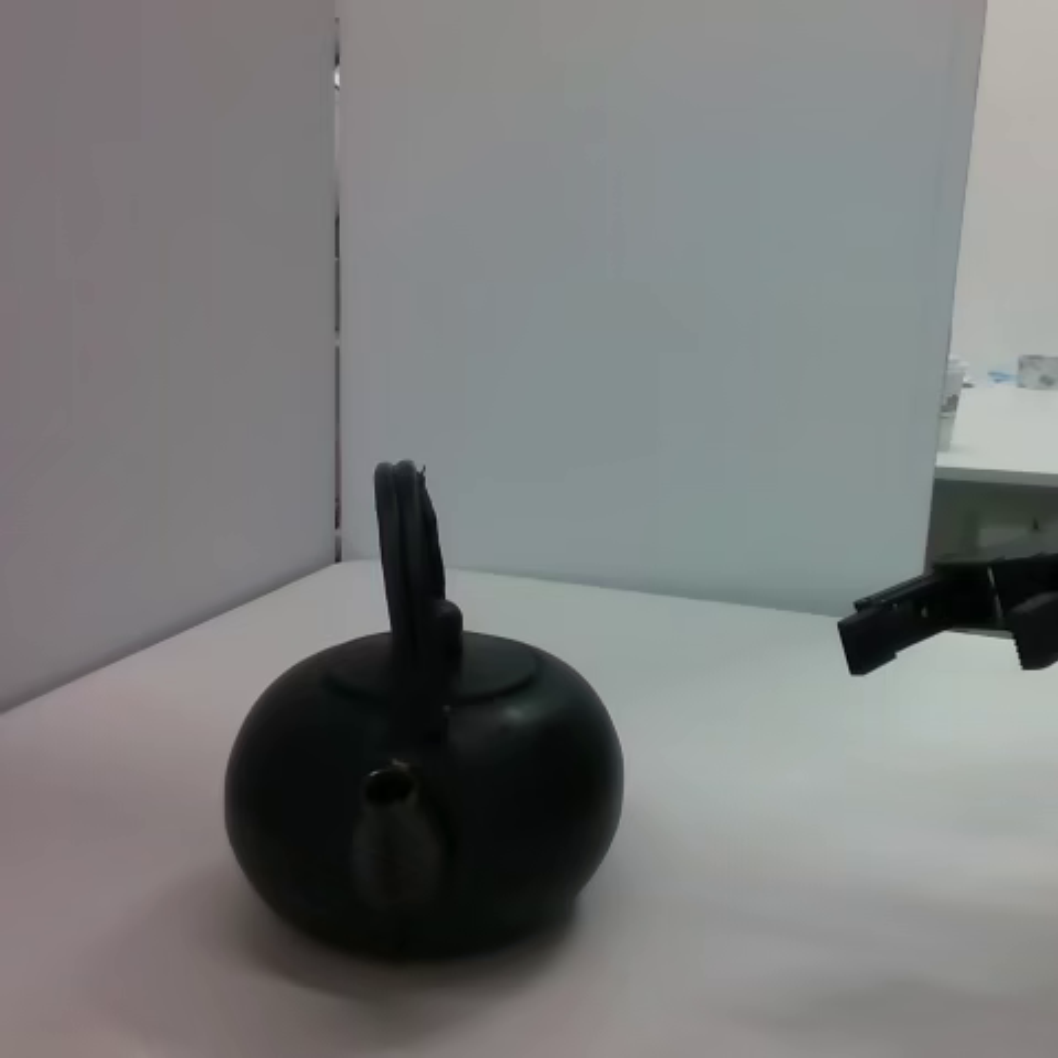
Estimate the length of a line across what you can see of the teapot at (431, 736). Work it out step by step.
Real size ≈ 12.3 cm
Opposite edges: (295, 665), (613, 832)
Size in the image = √((613 − 295)² + (832 − 665)²) = 359 px
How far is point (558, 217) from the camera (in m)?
0.853
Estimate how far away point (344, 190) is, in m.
0.880
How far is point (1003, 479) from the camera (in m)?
1.800
